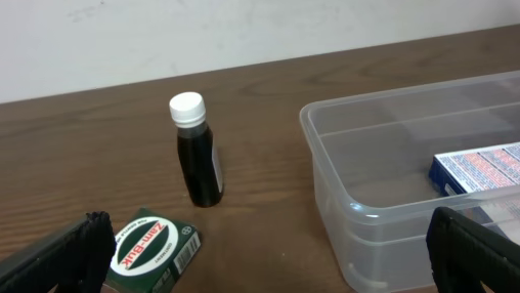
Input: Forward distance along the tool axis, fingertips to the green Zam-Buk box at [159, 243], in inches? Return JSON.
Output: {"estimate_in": 5.1}
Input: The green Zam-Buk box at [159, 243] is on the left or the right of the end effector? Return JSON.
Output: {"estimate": "left"}
